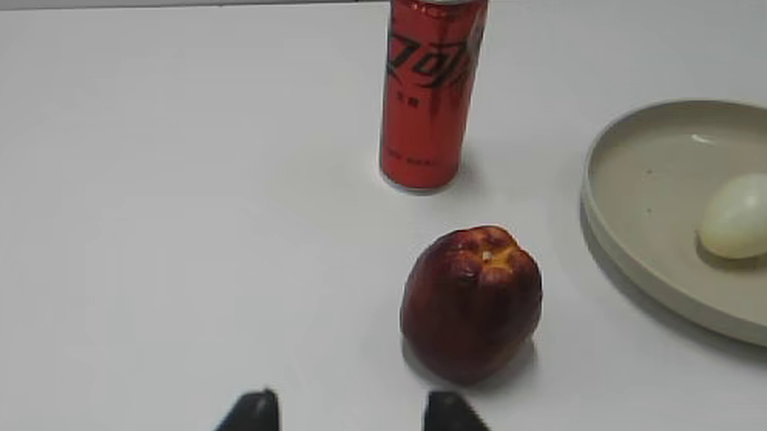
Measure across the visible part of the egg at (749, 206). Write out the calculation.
True size: about 4.9 cm
Edges: (742, 260), (754, 173)
Size in pixels = sqrt((754 - 742)^2 + (260 - 173)^2) = 88 px
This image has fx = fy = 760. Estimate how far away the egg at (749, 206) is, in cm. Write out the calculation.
Depth = focal length * true size / size in pixels = 760 * 4.9 / 88 = 42.3 cm
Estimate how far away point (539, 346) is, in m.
0.39
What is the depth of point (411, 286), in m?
0.36
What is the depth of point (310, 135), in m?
0.52
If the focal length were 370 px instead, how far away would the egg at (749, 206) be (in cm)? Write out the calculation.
Depth = focal length * true size / size in pixels = 370 * 4.9 / 88 = 20.6 cm
